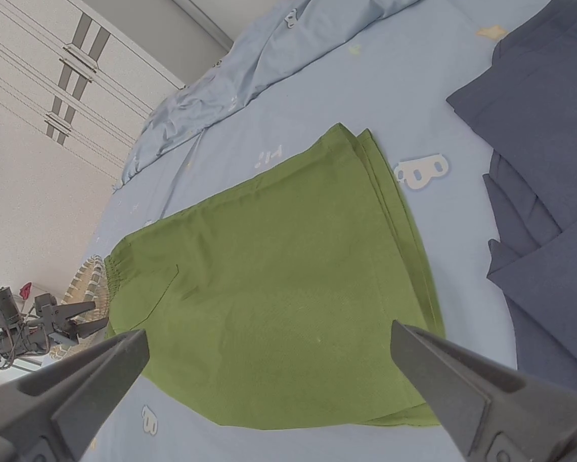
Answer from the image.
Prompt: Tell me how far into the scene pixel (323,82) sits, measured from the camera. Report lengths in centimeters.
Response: about 38.6 centimeters

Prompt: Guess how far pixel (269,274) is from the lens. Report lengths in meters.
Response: about 0.255 meters

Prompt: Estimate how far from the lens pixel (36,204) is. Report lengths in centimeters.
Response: about 210.1 centimeters

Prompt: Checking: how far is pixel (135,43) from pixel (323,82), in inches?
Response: about 45.6 inches

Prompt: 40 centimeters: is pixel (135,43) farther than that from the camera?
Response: yes

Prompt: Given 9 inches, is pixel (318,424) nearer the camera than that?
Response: yes

